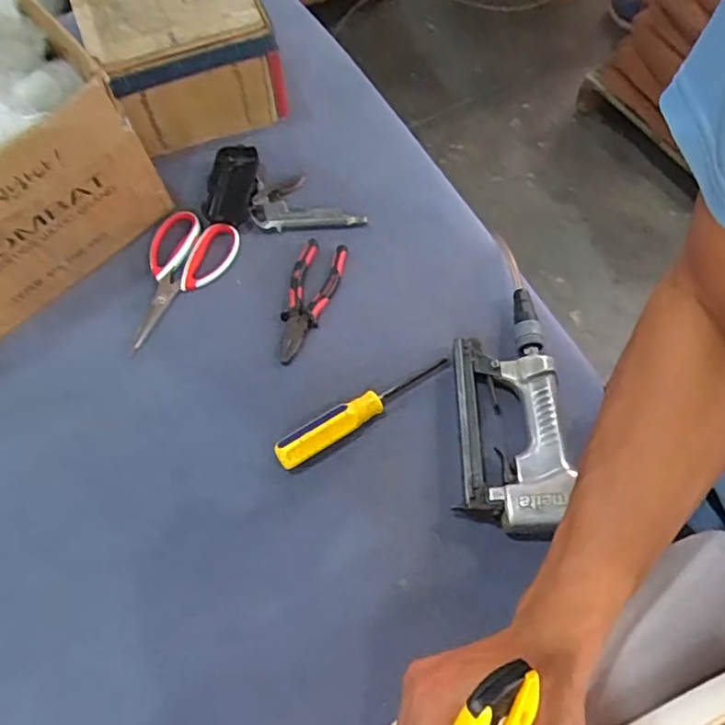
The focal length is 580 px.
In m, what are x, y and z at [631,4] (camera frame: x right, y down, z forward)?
(0.790, -1.052, 1.703)

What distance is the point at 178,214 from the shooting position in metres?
0.689

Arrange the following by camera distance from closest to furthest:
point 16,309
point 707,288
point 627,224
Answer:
point 707,288 → point 16,309 → point 627,224

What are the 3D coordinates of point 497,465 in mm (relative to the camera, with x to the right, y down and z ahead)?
(129, 98, 556)

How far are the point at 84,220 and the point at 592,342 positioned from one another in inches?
48.15

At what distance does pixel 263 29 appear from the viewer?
68.5cm

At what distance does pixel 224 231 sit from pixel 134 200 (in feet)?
0.338

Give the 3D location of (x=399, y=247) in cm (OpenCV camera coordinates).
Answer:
(4.4, -13.6, 68.7)

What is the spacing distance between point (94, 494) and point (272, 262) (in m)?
0.313

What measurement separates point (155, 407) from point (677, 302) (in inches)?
19.12

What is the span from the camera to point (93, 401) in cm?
61.1

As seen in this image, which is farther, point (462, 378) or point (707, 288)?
point (462, 378)

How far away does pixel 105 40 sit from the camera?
0.694 meters

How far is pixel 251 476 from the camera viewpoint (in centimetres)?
56.7

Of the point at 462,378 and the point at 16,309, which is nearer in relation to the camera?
the point at 462,378

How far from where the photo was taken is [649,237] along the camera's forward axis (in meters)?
1.511

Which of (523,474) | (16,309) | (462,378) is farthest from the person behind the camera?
(16,309)

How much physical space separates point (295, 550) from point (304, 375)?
0.174 metres

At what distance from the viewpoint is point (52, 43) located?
2.061 ft

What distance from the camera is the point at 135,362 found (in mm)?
621

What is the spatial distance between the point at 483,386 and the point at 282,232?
300 millimetres

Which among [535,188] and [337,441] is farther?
[535,188]

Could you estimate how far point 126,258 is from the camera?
0.691m
